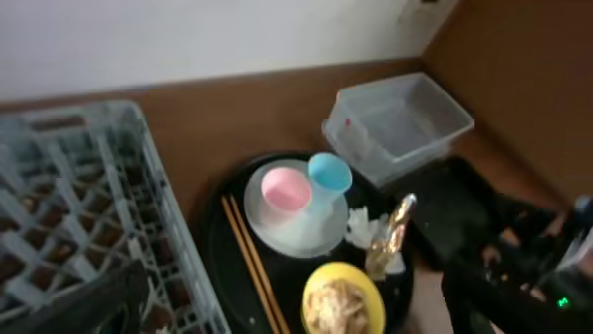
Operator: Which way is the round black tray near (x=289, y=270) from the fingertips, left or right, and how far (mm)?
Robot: Left by 12mm
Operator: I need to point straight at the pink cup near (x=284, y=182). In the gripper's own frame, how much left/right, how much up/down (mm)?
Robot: Left by 18mm and down by 151mm
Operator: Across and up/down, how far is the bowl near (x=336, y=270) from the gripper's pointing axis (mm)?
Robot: Right by 61mm and down by 269mm
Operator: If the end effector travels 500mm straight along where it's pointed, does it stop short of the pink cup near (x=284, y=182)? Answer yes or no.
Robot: No
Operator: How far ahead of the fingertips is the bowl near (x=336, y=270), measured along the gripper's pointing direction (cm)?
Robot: 27.0cm
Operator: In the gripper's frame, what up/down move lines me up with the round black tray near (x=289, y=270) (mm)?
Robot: Down by 280mm
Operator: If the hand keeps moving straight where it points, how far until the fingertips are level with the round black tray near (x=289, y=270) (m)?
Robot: 0.281m
